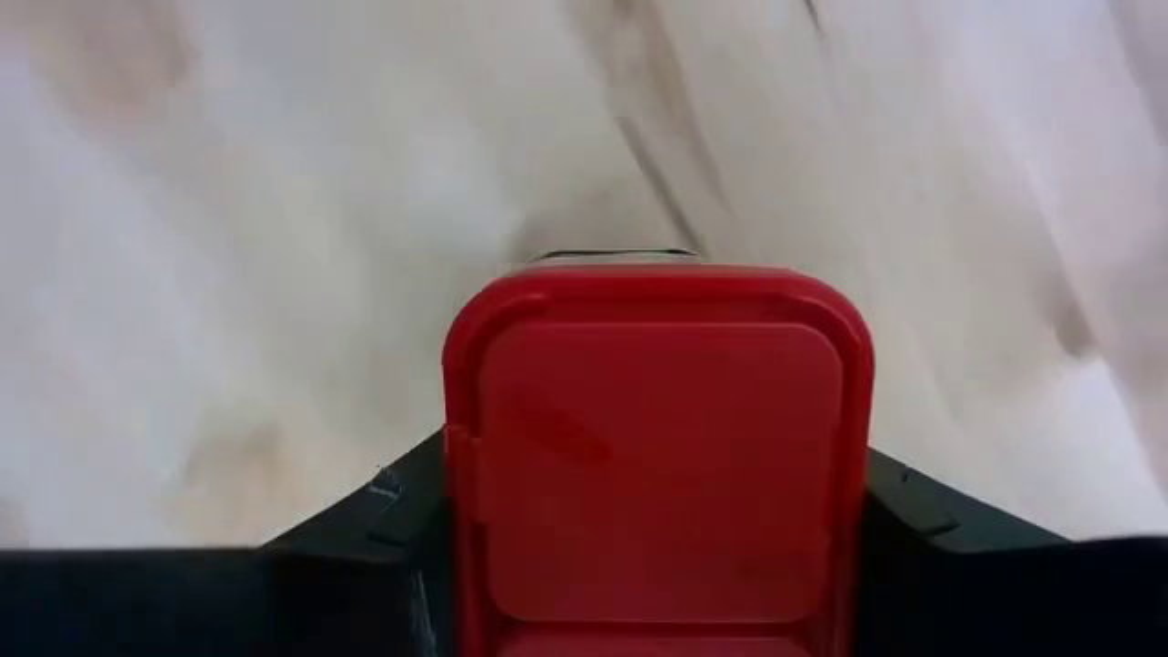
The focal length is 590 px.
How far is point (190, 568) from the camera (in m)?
0.034
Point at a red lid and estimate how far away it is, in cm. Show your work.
Pixel: (659, 385)
Edges: (449, 460), (862, 460)
Size in the image = 862 - 449 = 413 px
Physical size ≈ 4.8 cm
Distance from the camera = focal length * physical size / size in the image = 590 * 4.8 / 413 = 6.9 cm
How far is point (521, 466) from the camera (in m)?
0.069
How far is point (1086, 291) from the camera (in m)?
0.160
